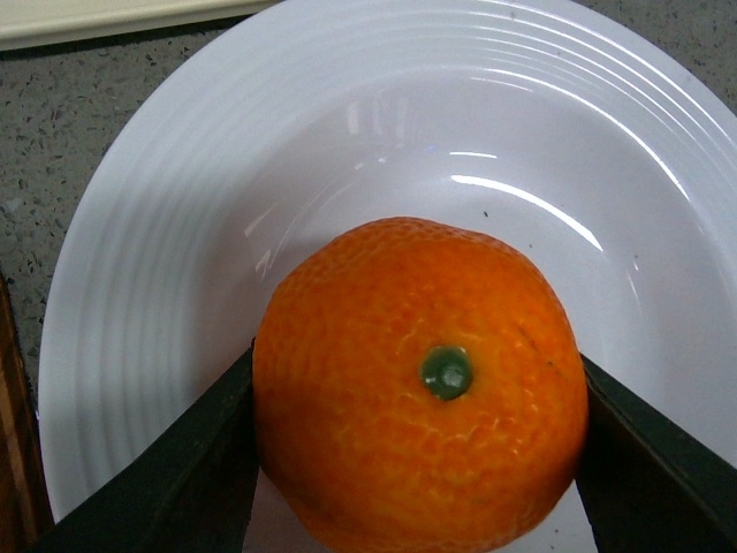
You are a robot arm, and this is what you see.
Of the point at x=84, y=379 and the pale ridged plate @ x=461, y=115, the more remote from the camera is the pale ridged plate @ x=461, y=115.
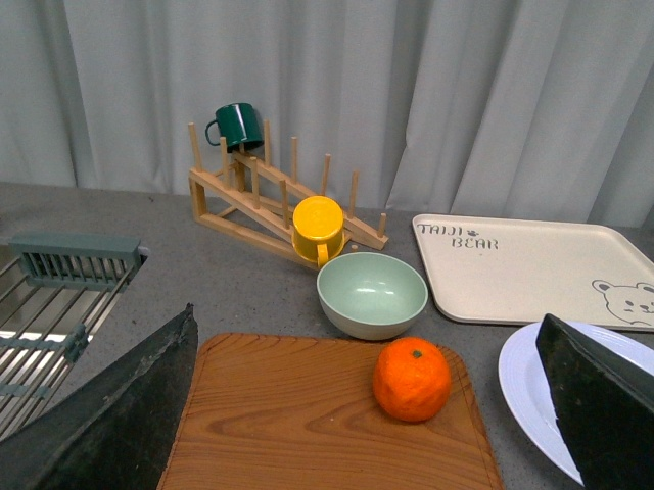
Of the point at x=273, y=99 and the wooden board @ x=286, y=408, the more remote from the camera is the point at x=273, y=99.
